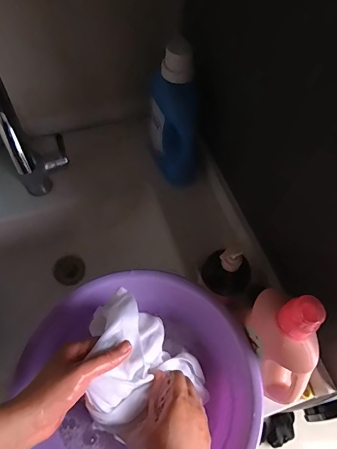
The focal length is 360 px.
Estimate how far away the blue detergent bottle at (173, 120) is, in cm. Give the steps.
Edges: (175, 37), (174, 185)
Actual span ≈ 28.7 cm
Span in the image = sqrt((175 - 174)^2 + (185 - 37)^2) = 148 px
Distance = focal length * actual span / span in the image = 360 * 28.7 / 148 = 69.8 cm
